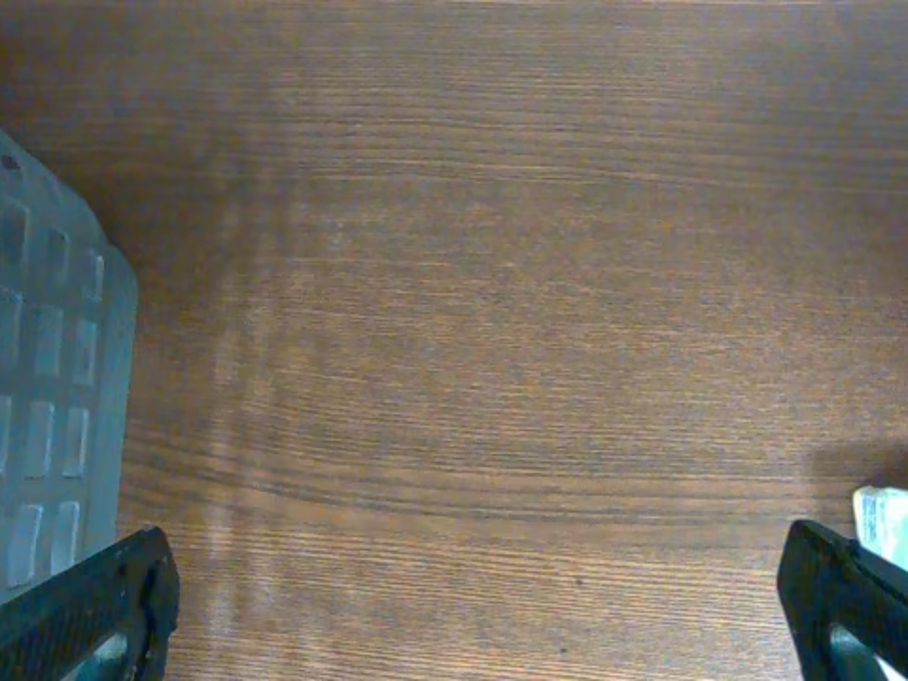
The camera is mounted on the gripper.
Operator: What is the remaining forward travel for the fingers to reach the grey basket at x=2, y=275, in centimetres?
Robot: The axial distance from the jaws to the grey basket at x=2, y=275 is 13 centimetres.
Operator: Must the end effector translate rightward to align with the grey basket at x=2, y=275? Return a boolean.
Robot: False
